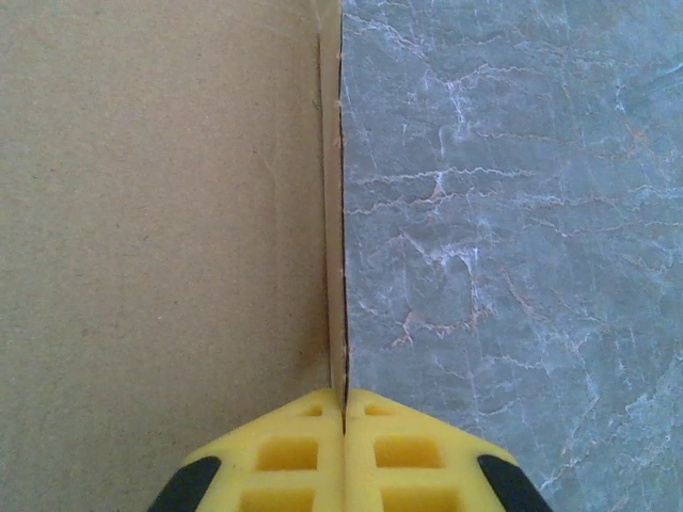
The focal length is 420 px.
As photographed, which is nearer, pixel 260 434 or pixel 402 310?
pixel 260 434

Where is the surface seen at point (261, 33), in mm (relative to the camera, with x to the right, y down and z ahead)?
(-27, -71, 134)

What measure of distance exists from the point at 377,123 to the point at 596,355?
14.2cm

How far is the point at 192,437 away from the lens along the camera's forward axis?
10.0cm

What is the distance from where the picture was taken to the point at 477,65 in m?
0.19

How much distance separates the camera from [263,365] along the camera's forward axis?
113mm

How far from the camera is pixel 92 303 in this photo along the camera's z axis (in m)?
0.10

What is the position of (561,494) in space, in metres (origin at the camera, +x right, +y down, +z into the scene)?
(0.083, 0.093, 0.158)

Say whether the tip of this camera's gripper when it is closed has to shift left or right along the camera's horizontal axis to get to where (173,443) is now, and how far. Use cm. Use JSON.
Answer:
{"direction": "left", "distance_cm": 4.1}

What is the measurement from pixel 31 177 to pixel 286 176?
0.06 m

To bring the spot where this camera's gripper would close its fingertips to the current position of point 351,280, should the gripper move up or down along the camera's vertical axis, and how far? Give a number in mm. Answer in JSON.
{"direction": "up", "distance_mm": 27}

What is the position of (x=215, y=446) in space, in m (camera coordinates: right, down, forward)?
(-0.021, 0.031, 0.067)

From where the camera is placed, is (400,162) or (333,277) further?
(400,162)

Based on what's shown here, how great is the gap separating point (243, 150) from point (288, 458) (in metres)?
0.09

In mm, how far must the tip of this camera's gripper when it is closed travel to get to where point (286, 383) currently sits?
27

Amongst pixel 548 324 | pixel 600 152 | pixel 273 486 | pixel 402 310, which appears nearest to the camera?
pixel 273 486

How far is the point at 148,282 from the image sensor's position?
0.10 metres

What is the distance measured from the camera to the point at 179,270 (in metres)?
0.11

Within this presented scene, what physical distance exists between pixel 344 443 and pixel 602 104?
0.26 m

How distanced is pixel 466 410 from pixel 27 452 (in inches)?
4.84

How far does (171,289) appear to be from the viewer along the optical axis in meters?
0.10

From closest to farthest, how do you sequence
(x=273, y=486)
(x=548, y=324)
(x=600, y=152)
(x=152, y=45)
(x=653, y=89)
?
(x=273, y=486), (x=152, y=45), (x=548, y=324), (x=600, y=152), (x=653, y=89)

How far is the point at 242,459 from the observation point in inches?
2.49

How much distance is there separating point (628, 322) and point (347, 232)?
0.16 metres

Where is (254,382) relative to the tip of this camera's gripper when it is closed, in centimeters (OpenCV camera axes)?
(-2.5, -0.1, 1.7)

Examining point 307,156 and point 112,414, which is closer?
point 112,414

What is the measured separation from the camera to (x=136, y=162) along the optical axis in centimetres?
10.7
